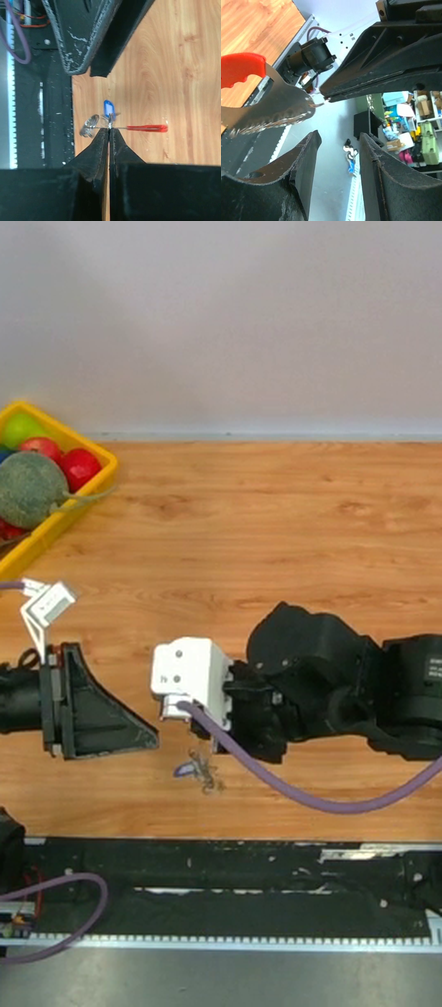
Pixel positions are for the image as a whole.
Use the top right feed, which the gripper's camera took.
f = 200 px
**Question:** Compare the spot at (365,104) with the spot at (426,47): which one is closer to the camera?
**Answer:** Looks like the spot at (426,47).

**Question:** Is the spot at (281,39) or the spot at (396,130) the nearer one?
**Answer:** The nearer one is the spot at (281,39).

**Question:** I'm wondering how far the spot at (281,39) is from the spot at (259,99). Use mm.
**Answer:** Straight line: 223 mm.

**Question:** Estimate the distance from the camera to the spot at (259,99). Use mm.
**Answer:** Approximately 476 mm.

